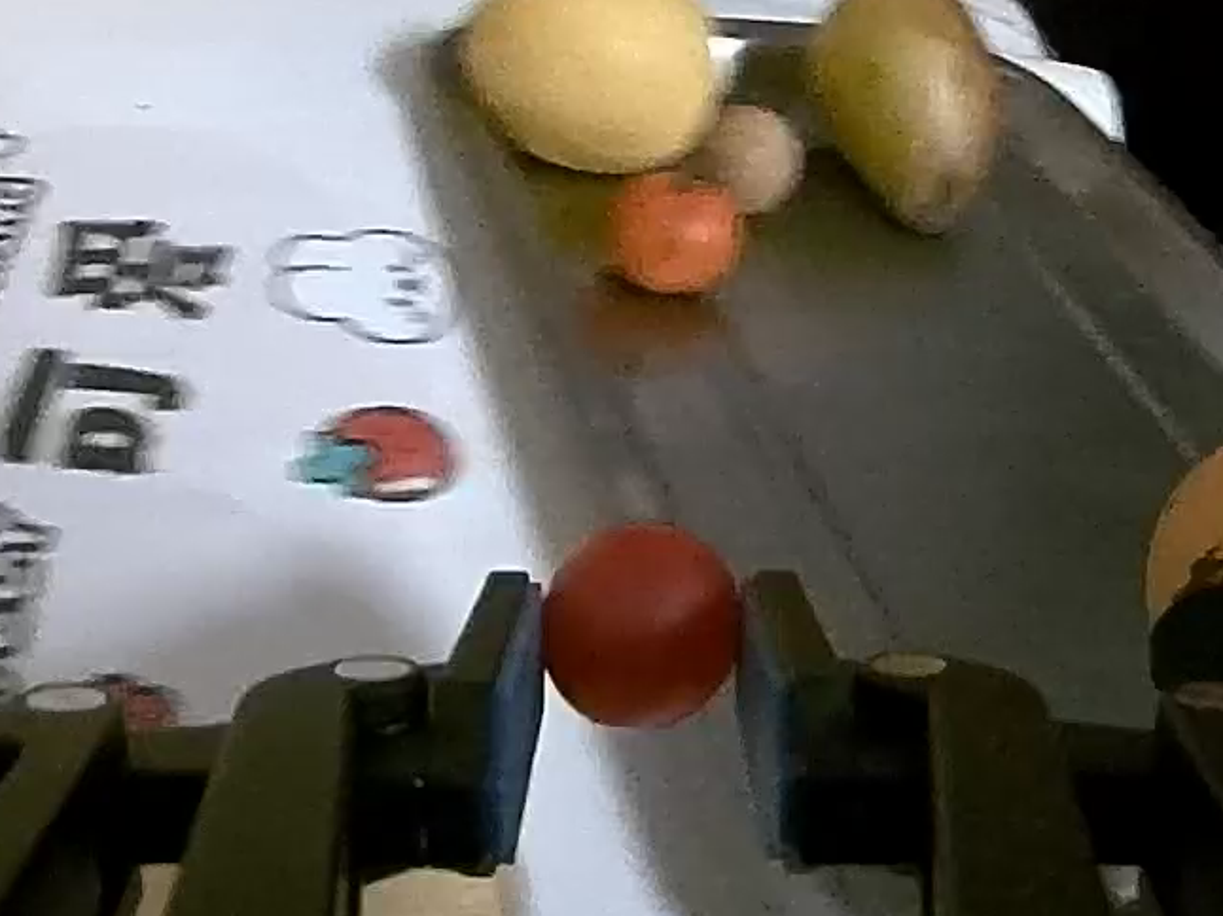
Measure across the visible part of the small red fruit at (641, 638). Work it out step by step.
Real size ≈ 2.3 cm
Opposite edges: (641, 525), (641, 727)
Apparent size = 727 − 525 = 202 px
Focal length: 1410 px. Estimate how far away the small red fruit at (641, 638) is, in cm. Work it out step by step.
Distance = focal length × real size / apparent size = 1410 × 2.3 / 202 = 16.1 cm
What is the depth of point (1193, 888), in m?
0.077
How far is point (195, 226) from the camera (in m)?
0.303
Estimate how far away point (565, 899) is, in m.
0.192
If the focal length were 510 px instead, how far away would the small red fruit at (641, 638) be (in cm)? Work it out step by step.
Distance = focal length × real size / apparent size = 510 × 2.3 / 202 = 5.8 cm
